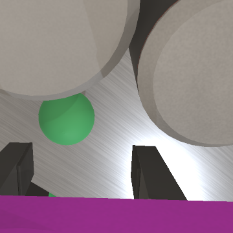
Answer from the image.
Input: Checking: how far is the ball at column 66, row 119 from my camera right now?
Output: 207 millimetres
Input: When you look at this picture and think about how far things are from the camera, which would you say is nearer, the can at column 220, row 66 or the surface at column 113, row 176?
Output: the can at column 220, row 66
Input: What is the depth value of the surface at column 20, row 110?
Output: 246 millimetres
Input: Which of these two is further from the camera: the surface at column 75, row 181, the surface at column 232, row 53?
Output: the surface at column 75, row 181
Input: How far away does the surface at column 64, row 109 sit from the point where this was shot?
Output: 207 millimetres
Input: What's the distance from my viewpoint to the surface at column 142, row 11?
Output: 107 millimetres
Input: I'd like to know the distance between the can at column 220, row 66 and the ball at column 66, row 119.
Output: 134 millimetres
